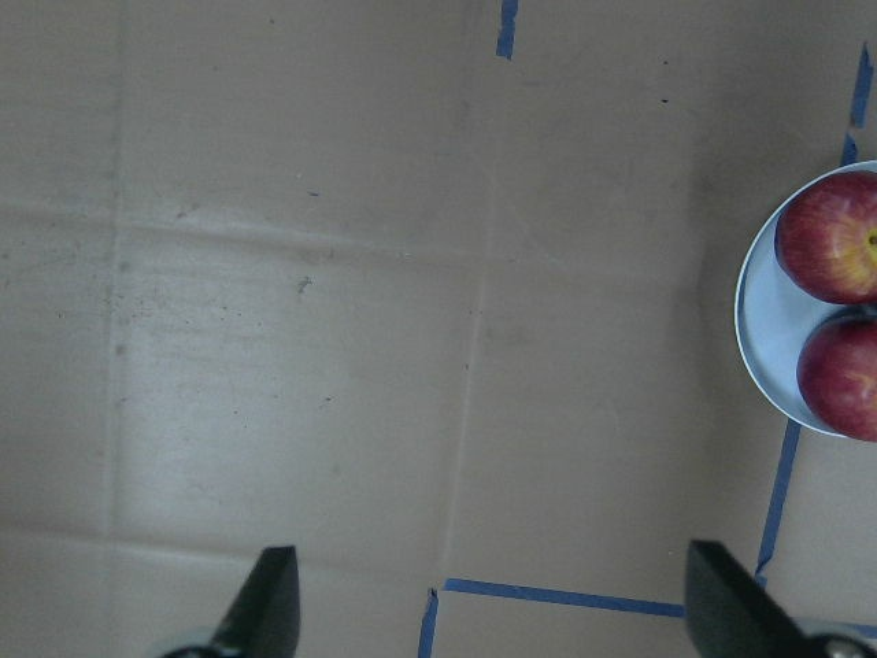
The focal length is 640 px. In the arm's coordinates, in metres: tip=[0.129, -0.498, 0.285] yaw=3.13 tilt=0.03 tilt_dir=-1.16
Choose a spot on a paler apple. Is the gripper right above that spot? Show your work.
Paler apple: pixel (826, 229)
Spot straight below the gripper: (465, 377)
Error right in the image ≈ 0.205 m
Error up in the image ≈ 0.090 m
Image right, in the arm's axes = (cos(yaw), sin(yaw)) = (cos(3.13), sin(3.13)) = (-1.000, 0.012)
Image up, in the arm's axes = (-sin(yaw), cos(yaw)) = (-0.012, -1.000)
Move = error right × image right + error up × image up = 0.205 × (-1.000, 0.012) + 0.090 × (-0.012, -1.000) = (-0.206, -0.088) m
Target = tip + move = (0.129, -0.498) + (-0.206, -0.088) = (-0.077, -0.586) m
Length of the move = √((-0.206)² + (-0.088)²) = 0.224 m
Lined up (within 0.02 m)? 0.224 ≥ 0.02, so no
